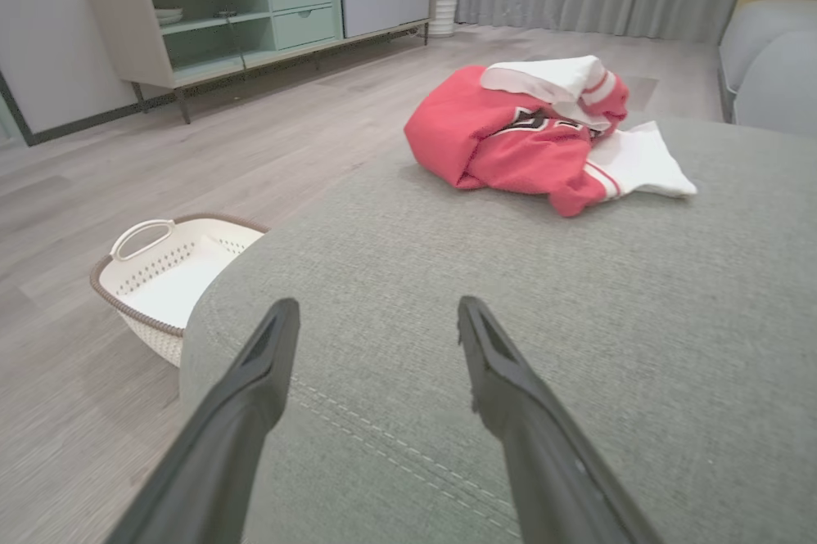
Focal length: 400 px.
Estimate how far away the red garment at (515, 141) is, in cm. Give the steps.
Real size ≈ 13.4 cm
Endpoints: (406, 137), (592, 144)
Apparent size = √((592 - 406)² + (144 - 137)²) = 186 px
Distance from the camera = focal length × real size / apparent size = 400 × 13.4 / 186 = 28.8 cm
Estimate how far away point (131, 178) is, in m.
1.216
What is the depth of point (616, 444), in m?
0.153
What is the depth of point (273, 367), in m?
0.083
